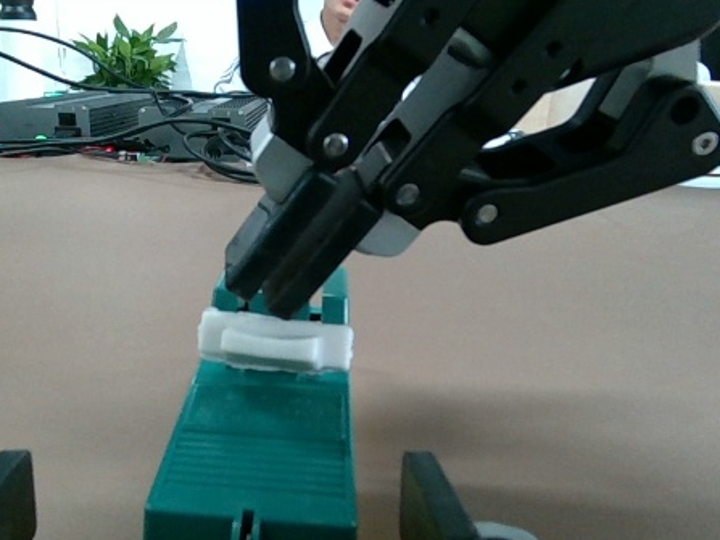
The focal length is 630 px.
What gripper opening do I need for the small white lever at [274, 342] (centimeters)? 1.3 centimeters
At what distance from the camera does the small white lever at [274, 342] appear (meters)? 0.165 meters
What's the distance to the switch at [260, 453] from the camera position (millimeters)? 143 millimeters
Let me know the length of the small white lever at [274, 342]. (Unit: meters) 0.042 meters
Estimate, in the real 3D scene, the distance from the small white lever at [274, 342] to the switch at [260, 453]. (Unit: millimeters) 31 millimeters
